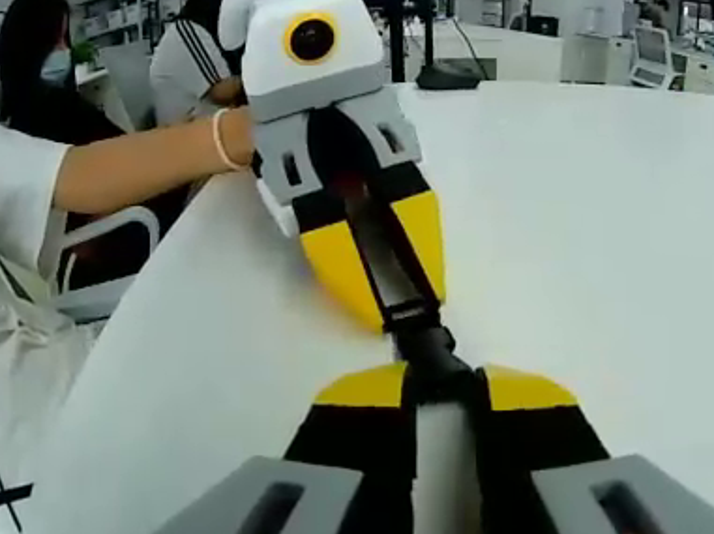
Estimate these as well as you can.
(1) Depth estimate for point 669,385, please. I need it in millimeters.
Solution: It's roughly 112 millimeters from the lens.
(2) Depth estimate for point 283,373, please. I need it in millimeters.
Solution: It's roughly 149 millimeters from the lens.
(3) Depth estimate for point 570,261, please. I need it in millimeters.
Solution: It's roughly 184 millimeters from the lens.
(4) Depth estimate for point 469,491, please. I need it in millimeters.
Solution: It's roughly 102 millimeters from the lens.
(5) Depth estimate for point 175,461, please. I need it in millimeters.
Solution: It's roughly 117 millimeters from the lens.
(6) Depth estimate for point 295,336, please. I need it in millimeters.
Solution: It's roughly 166 millimeters from the lens.
